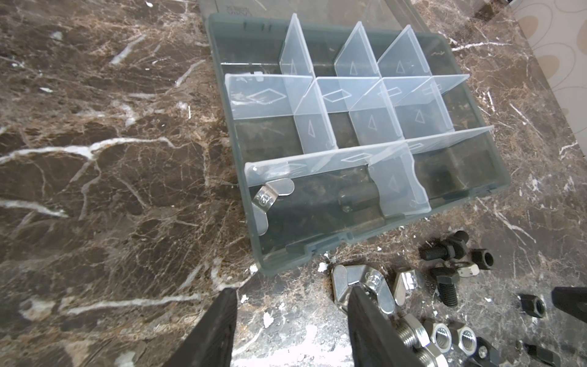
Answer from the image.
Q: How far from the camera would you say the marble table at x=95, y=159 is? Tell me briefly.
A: Maybe 160 mm.
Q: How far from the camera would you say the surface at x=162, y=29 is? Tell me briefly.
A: Maybe 205 mm.
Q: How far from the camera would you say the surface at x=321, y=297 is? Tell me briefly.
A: Maybe 187 mm.
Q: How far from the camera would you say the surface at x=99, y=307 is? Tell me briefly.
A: Maybe 139 mm.
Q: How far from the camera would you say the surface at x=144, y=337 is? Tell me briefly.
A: Maybe 143 mm.
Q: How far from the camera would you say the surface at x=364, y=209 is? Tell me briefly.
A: Maybe 221 mm.
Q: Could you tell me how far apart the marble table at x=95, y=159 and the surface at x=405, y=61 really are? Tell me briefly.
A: approx 323 mm
